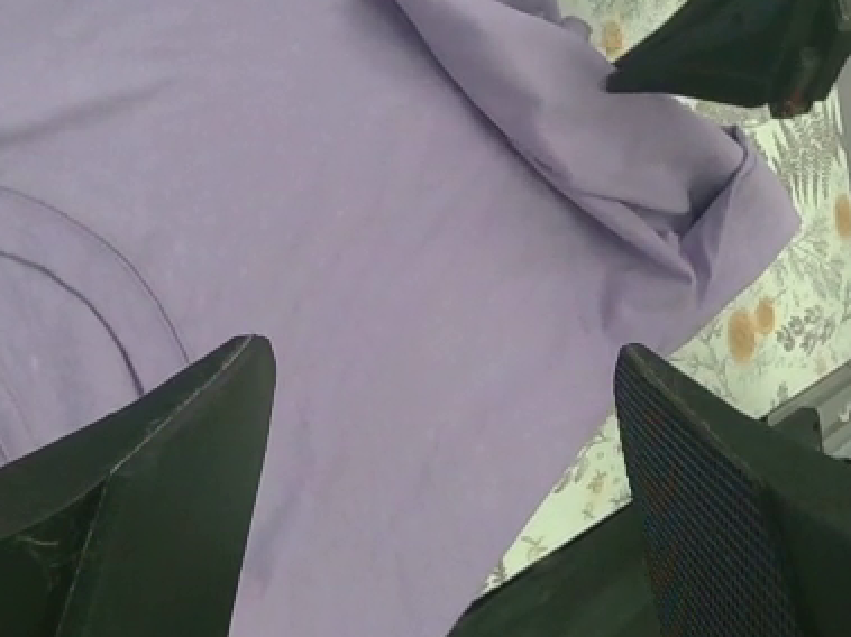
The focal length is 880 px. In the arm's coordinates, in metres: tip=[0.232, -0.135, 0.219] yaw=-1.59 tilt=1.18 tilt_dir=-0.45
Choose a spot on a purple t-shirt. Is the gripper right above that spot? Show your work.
Purple t-shirt: pixel (196, 59)
Spot straight below the gripper: (9, 358)
Gap right in the image ≈ 0.062 m
Gap up in the image ≈ 0.118 m
Image right, in the arm's axes = (cos(yaw), sin(yaw)) = (cos(-1.59), sin(-1.59)) = (-0.019, -1.000)
Image up, in the arm's axes = (-sin(yaw), cos(yaw)) = (1.000, -0.019)
Move = gap right · image right + gap up · image up = 0.062 · (-0.019, -1.000) + 0.118 · (1.000, -0.019) = (0.117, -0.064) m
Goal = tip + move = (0.232, -0.135) + (0.117, -0.064) = (0.349, -0.199) m
Distance to move = √(0.117² + (-0.064)²) = 0.133 m
Lined up (within 0.02 m)? 0.133 ≥ 0.02, so no
